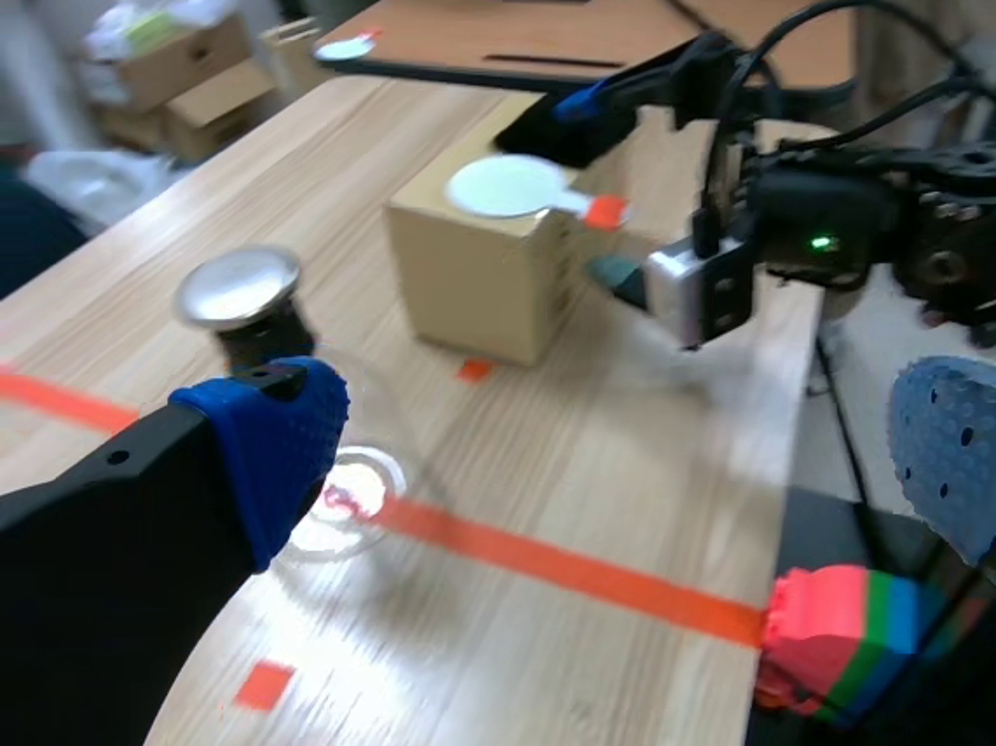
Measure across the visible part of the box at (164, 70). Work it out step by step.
Actual size ≈ 46.4 cm
Endpoints: (89, 94), (249, 45)
Apparent size = √((249 - 89)² + (94 - 45)²) = 167 px
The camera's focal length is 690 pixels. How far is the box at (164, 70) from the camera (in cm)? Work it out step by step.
Depth = focal length · actual size / apparent size = 690 · 46.4 / 167 = 191.7 cm
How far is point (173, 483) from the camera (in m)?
0.078
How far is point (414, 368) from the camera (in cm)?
45.4
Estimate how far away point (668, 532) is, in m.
0.362
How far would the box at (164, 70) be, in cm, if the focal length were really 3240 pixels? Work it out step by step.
Depth = focal length · actual size / apparent size = 3240 · 46.4 / 167 = 900.2 cm
